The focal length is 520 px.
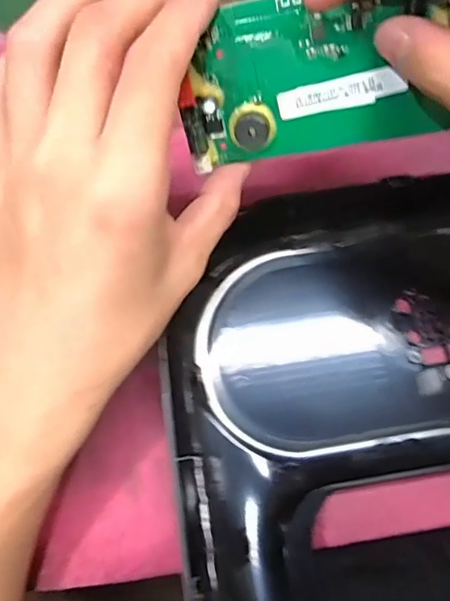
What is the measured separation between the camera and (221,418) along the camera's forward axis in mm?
274

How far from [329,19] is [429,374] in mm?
184

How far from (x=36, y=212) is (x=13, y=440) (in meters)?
0.083

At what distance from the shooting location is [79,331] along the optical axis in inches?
6.75

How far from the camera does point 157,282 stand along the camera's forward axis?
0.184m

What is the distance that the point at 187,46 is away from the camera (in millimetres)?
163

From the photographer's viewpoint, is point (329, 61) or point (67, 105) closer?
point (67, 105)

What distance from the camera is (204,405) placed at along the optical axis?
27.3 centimetres

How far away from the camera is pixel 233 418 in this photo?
27.5 centimetres

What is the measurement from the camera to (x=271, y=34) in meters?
0.187

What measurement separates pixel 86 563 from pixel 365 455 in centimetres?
14.8

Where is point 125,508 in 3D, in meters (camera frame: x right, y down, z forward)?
(-0.049, 0.103, 0.268)

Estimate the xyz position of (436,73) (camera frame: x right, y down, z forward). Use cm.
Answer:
(6.9, -7.5, 16.6)

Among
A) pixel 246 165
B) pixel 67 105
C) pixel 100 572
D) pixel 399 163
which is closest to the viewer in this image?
pixel 67 105

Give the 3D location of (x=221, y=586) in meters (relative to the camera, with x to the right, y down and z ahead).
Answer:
(-0.001, 0.130, 0.247)

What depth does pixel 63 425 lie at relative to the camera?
0.613ft

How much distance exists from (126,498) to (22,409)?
106 millimetres

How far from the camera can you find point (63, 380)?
0.586 ft

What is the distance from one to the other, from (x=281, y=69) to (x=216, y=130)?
35 mm

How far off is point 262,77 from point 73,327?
0.117 m

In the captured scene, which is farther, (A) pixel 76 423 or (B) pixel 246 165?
(B) pixel 246 165

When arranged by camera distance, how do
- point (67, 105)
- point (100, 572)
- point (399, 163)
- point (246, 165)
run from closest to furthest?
point (67, 105) < point (246, 165) < point (100, 572) < point (399, 163)
